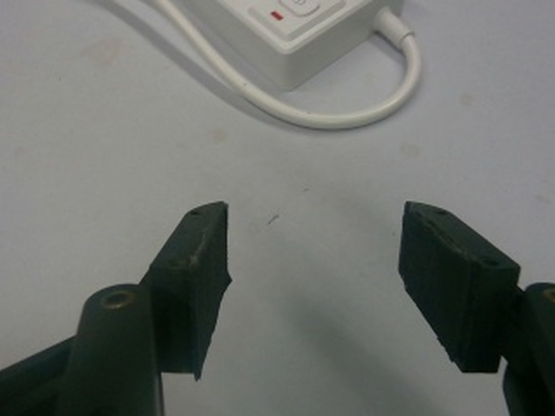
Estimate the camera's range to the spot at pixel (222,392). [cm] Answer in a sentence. Measured from the camera, the spot at pixel (222,392) is 13.2 centimetres away.
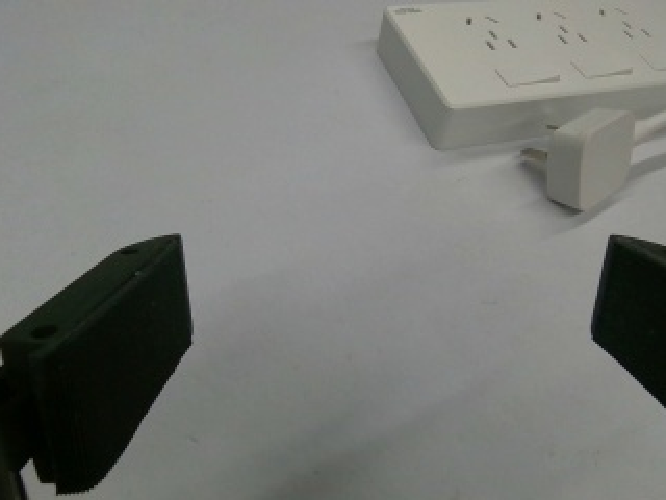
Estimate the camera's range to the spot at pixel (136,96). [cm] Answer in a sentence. Measured from the camera, the spot at pixel (136,96) is 21.2 centimetres away.
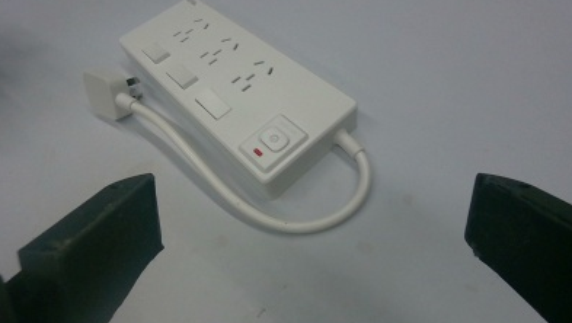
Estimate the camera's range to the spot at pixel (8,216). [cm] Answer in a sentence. Measured from the camera, the spot at pixel (8,216) is 22.6 centimetres away.
